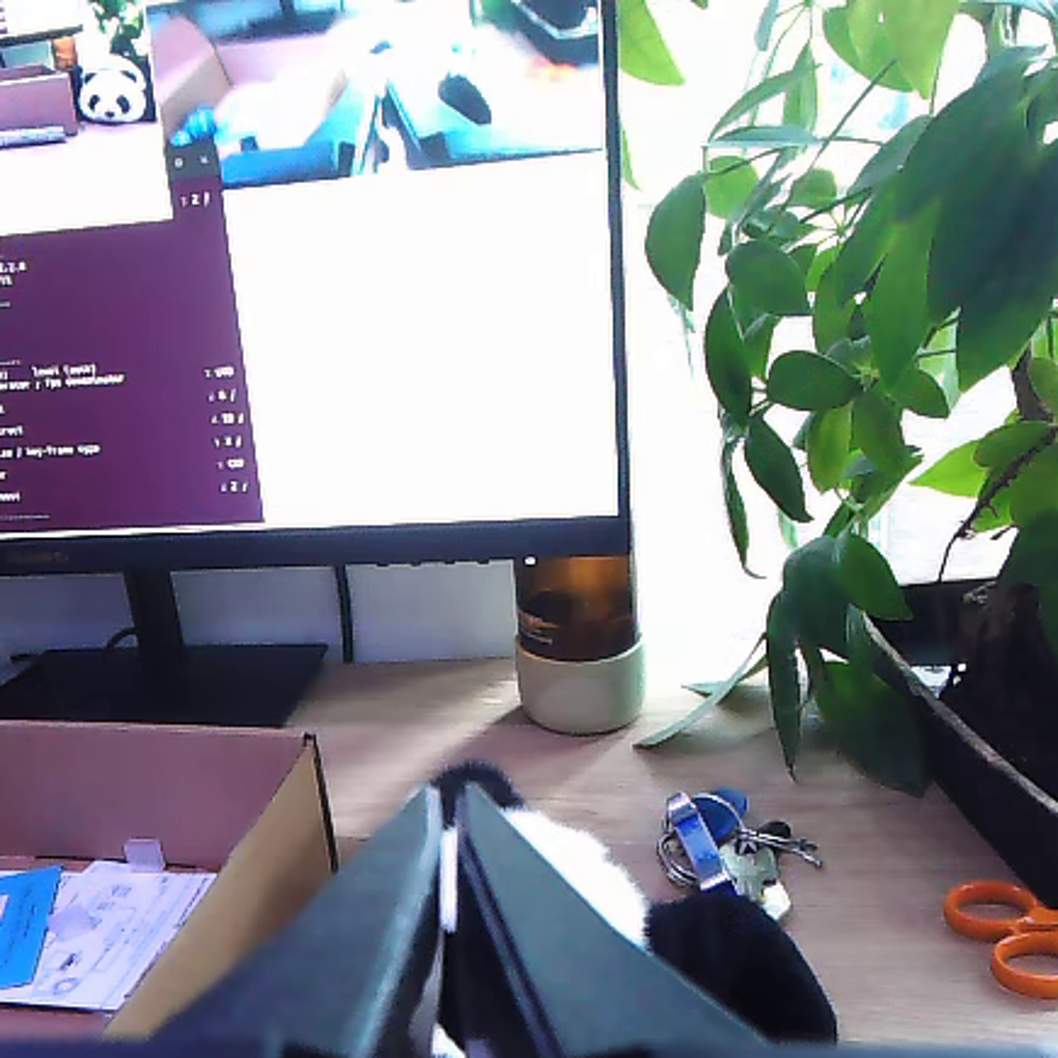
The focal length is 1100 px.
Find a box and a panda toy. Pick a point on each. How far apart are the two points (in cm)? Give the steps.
Box: at (32, 96), depth ~ 51.2 cm
Panda toy: at (113, 96), depth ~ 50.6 cm
Gap across the image ~ 3.9 cm
Depth gap = 51.2 - 50.6 = 0.6 cm
Total distance = sqrt(gap across the image**2 + depth gap**2) = sqrt(3.9**2 + 0.6**2) = 3.9 cm
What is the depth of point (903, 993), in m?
0.396
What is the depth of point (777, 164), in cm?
57.5
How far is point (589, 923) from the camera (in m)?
0.096
